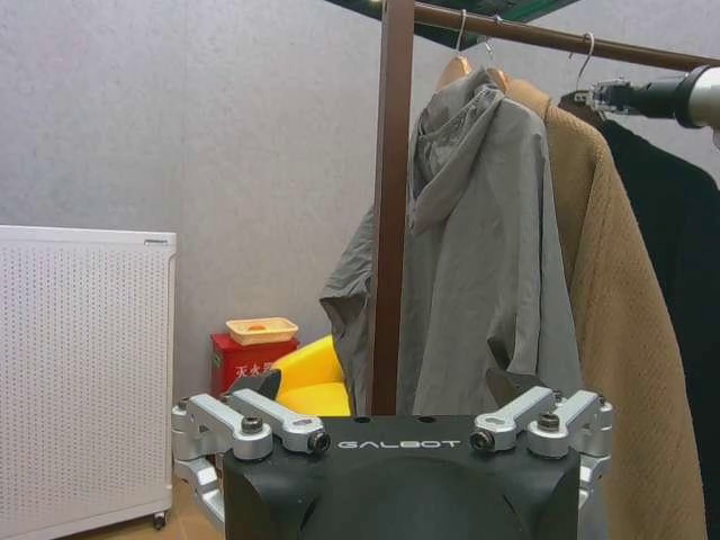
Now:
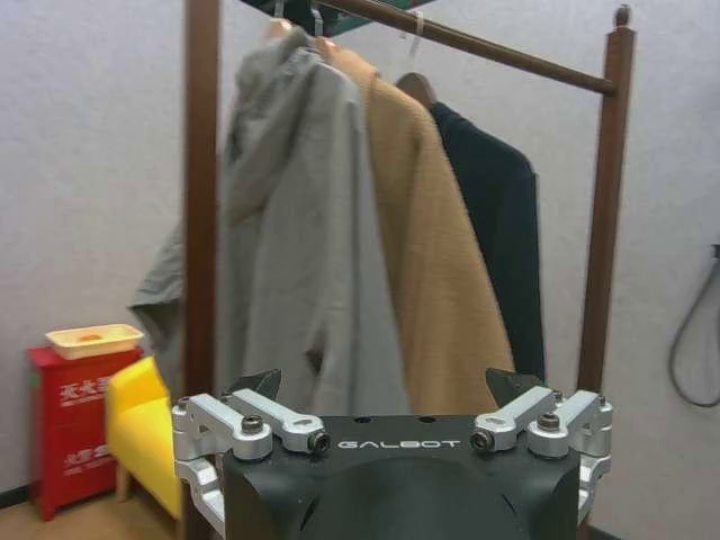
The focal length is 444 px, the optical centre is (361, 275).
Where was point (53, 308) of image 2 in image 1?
[230, 301]
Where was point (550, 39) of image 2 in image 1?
out of view
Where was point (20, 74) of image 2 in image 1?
[215, 109]
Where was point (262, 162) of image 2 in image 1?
[449, 183]
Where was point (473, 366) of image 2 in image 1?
[642, 360]
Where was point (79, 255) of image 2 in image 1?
[250, 257]
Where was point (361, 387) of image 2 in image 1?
[544, 368]
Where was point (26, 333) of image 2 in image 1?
[210, 321]
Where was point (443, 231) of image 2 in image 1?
[616, 240]
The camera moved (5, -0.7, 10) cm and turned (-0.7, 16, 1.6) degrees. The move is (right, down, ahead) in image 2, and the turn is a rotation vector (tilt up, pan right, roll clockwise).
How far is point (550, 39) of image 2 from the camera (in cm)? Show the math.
In image 1: out of view, so can't triangulate
Depth by eye: about 166.2 cm
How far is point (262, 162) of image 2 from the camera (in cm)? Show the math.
In image 1: (449, 183)
Lens distortion: small
With the camera's turn undone = (449, 183) rotated by (0.7, -16, -1.6) degrees = (321, 178)
Parallax in x = 321 - 262 = 59 px
Pixels from centre = 321 - 361 = -40 px
Depth = (focal length * move right - pixels from centre * move ahead) / parallax = (444 * 5 - (-40) * 10) / 59 = (2220 - (-400)) / 59 = 2620 / 59 = 44.4 cm
